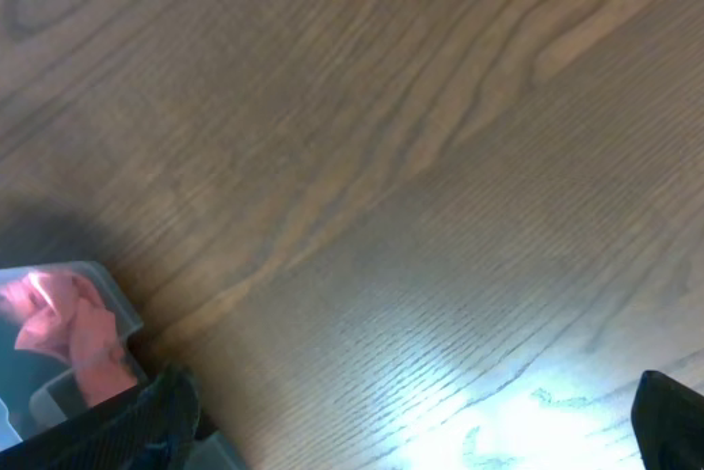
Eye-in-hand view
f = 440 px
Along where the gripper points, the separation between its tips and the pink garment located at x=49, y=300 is 17.0 centimeters.
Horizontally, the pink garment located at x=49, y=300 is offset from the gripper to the left.
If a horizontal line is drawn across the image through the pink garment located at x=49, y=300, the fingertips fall below it.
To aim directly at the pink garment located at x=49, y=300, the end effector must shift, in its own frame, down.
